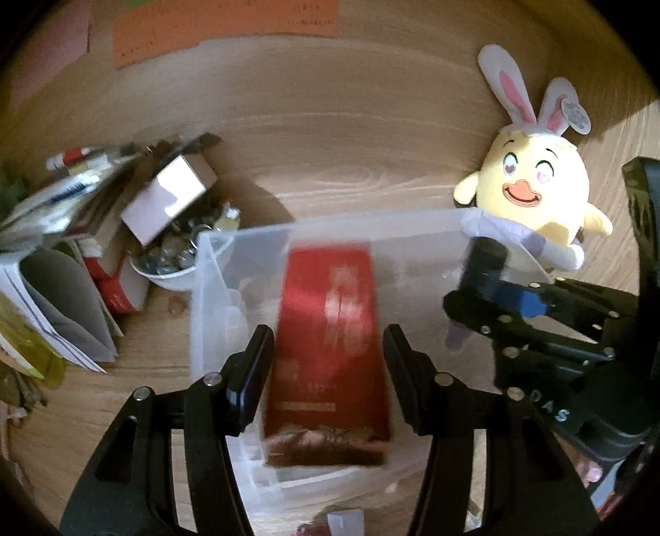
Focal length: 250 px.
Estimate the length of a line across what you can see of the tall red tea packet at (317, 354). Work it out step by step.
Actual span ≈ 4.3 cm
Endpoints: (275, 355), (382, 354)
Span in pixels = √((382 − 275)² + (355 − 354)²) = 107 px
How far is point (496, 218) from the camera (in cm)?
21.8
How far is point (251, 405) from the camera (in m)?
0.075
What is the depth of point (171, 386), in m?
0.152
